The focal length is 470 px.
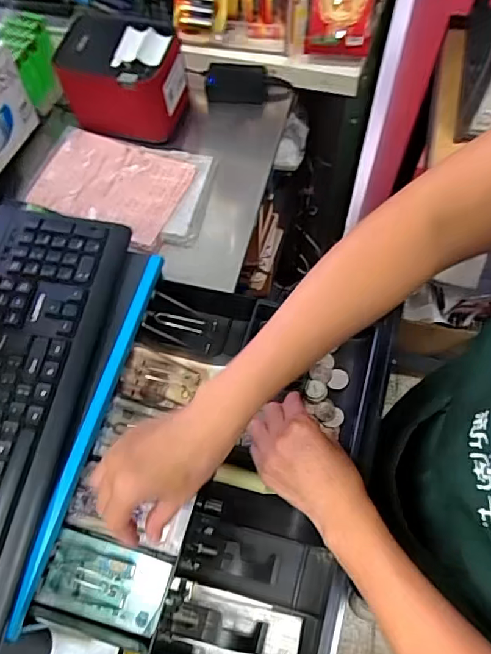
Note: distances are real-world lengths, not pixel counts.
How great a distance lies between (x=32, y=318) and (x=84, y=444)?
0.142 m

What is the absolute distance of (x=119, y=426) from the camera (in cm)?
50.3

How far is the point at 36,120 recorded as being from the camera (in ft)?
2.588

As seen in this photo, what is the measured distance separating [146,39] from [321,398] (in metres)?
0.555

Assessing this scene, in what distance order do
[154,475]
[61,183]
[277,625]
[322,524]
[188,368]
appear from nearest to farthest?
[154,475] < [322,524] < [277,625] < [188,368] < [61,183]

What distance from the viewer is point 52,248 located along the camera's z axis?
0.532 metres

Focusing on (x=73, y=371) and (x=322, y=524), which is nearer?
(x=322, y=524)

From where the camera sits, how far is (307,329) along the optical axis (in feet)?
1.126

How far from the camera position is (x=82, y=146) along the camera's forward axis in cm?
75.9

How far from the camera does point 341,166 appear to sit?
153.4 cm

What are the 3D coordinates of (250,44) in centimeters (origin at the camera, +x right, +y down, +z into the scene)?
(0.8, -43.2, 83.4)

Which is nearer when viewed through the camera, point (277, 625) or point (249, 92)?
point (277, 625)

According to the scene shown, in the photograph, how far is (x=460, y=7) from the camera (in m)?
1.126

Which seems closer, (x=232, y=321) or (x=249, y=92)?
(x=232, y=321)

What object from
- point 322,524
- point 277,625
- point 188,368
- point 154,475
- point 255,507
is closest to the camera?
point 154,475

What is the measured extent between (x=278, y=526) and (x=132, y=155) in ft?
1.892

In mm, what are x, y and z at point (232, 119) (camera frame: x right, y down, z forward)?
(-23, -336, 873)

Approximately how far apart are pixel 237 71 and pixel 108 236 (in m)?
0.439

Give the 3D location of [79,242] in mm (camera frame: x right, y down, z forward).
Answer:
(-182, -83, 538)

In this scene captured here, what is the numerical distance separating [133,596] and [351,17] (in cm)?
84.8

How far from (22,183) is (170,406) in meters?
0.482

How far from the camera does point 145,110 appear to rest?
2.455ft

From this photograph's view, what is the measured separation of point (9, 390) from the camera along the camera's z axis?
0.453 metres
